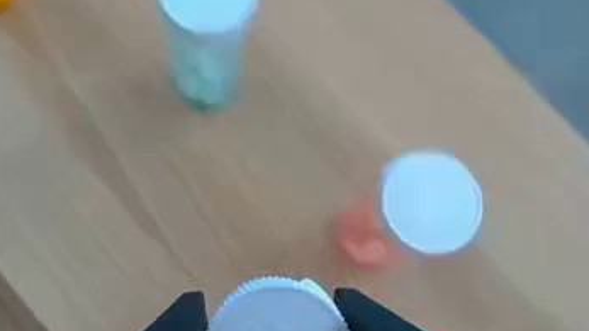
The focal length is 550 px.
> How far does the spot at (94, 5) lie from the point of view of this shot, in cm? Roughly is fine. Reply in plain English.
Measured from the camera, the spot at (94, 5) is 21cm away.
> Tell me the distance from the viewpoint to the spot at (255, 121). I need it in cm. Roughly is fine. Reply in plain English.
The spot at (255, 121) sits 21cm from the camera.
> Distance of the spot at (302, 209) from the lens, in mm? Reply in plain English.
The spot at (302, 209) is at a depth of 201mm.
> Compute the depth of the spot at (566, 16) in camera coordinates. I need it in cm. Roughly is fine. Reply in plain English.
The estimated depth of the spot at (566, 16) from the camera is 135cm.
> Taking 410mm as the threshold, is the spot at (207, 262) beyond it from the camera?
Nope
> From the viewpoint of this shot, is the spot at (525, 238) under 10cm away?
Nope
